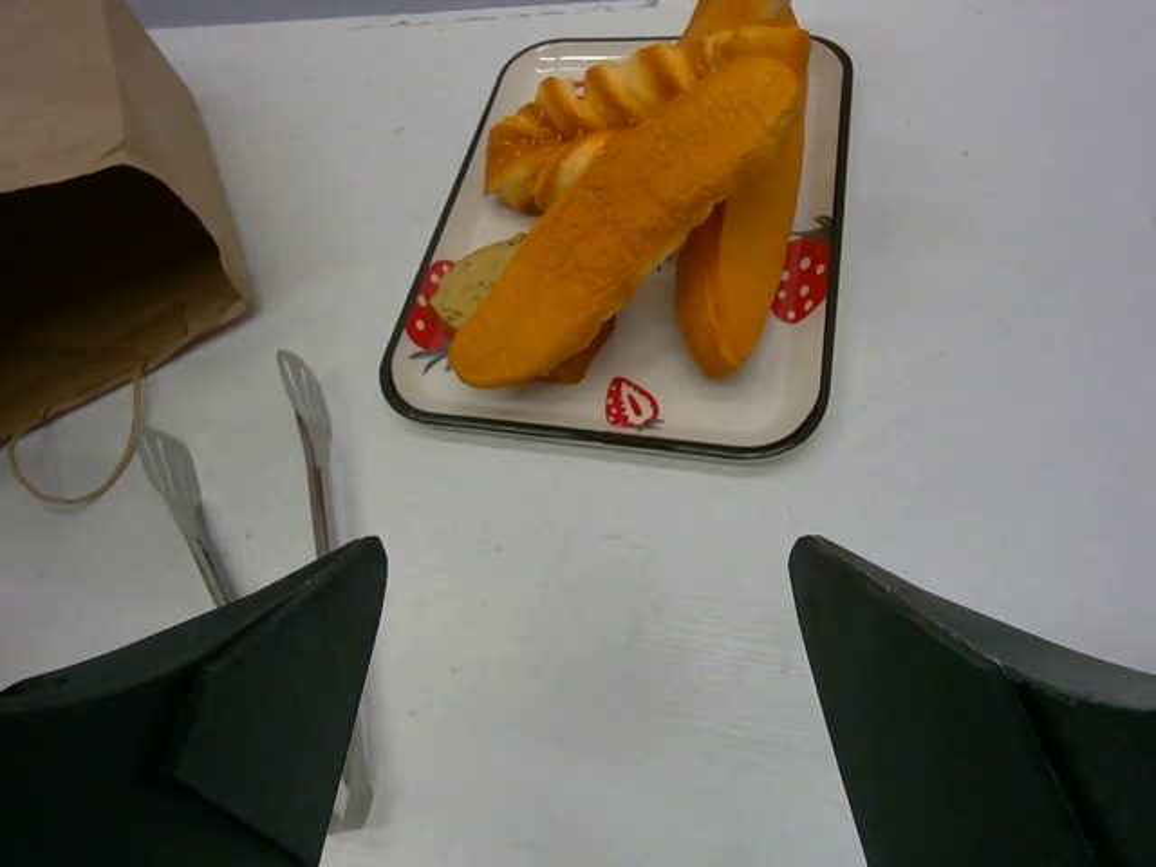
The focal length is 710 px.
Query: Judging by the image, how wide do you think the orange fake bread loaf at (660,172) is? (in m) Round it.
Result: 0.06 m
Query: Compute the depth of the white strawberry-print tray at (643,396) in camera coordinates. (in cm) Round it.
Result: 41 cm
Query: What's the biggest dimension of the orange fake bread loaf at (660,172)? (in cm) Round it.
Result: 22 cm
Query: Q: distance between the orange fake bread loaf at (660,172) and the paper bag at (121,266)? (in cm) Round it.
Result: 44 cm
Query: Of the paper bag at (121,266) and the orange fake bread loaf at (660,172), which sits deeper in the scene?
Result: the paper bag
